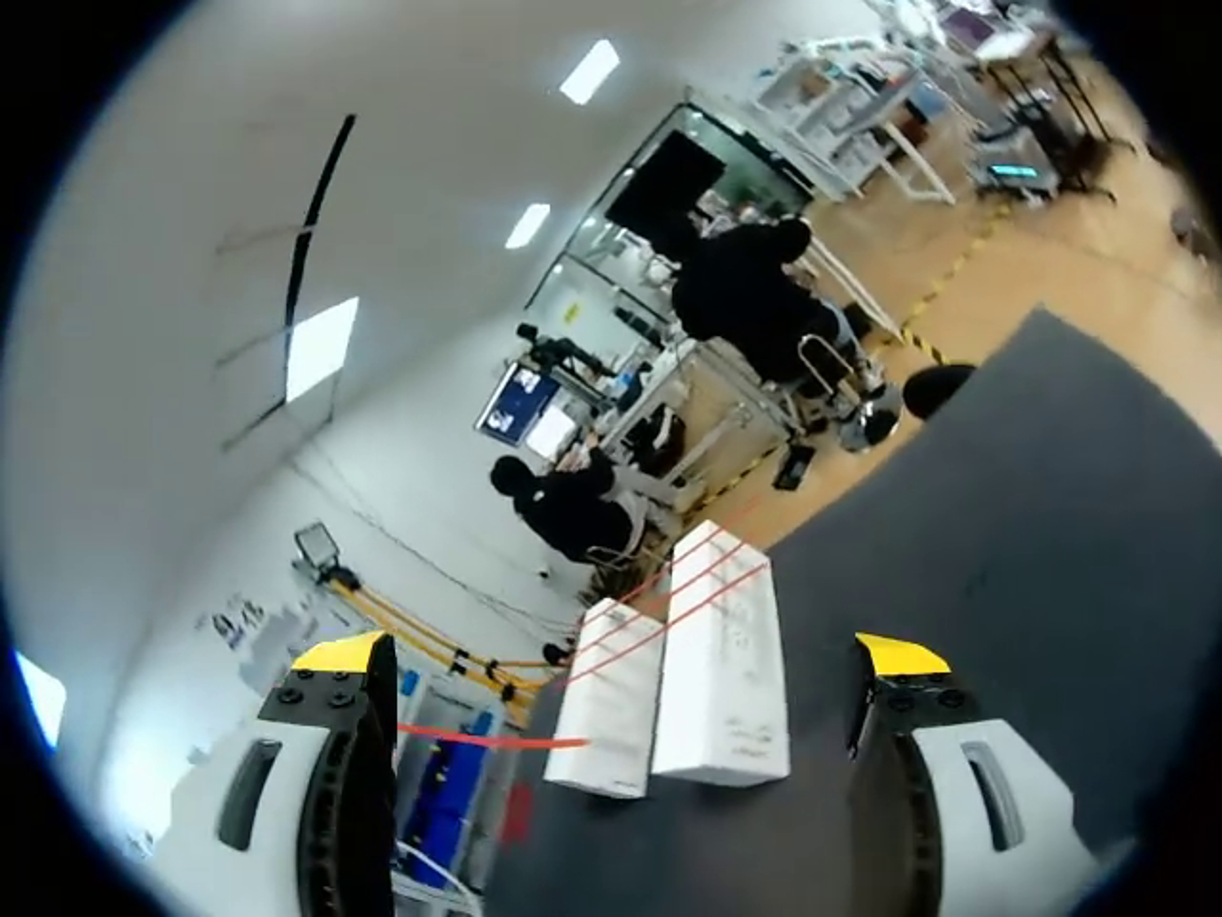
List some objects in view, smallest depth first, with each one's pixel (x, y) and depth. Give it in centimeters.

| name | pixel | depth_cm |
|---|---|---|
| white cardboard box | [722, 702] | 28.5 |
| white cardboard box | [611, 707] | 45.1 |
| large black screen | [673, 178] | 159.2 |
| computer monitor | [522, 394] | 255.9 |

